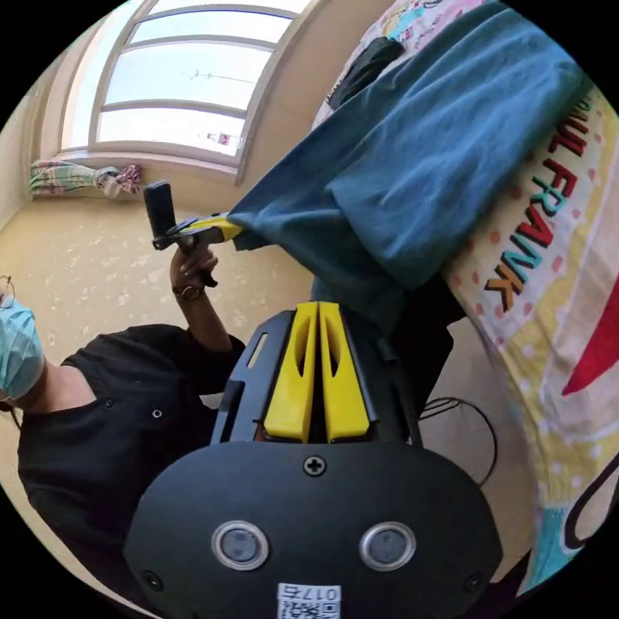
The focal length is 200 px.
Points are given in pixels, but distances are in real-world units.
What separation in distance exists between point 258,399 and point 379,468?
0.045m

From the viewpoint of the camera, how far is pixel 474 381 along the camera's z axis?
0.569 metres

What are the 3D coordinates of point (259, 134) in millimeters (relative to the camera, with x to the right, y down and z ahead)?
(-289, -986, 871)

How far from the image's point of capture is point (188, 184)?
101.0 centimetres

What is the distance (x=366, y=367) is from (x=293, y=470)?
0.047 m

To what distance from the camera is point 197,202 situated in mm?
1120

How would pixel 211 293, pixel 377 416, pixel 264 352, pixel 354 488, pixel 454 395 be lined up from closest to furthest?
1. pixel 354 488
2. pixel 377 416
3. pixel 264 352
4. pixel 454 395
5. pixel 211 293

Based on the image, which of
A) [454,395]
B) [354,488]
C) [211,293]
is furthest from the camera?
[211,293]

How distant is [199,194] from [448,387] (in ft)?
5.565

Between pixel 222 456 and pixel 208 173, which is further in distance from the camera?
pixel 208 173

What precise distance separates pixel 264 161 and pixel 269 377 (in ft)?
4.356

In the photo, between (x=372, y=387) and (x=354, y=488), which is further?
(x=372, y=387)

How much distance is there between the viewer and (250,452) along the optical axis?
47 mm

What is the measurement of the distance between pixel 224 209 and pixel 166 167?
491mm

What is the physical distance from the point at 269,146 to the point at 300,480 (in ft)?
4.441

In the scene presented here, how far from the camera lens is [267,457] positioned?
0.150 feet

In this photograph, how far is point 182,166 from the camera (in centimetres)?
91.4

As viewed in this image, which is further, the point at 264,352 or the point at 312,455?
the point at 264,352

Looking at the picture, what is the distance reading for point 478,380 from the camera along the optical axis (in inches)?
21.86

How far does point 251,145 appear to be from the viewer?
0.920 m

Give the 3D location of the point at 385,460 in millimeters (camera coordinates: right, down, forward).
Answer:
(20, 41, 43)

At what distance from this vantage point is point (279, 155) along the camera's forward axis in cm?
98.8

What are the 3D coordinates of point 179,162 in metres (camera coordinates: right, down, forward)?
(-0.800, -0.889, 0.886)
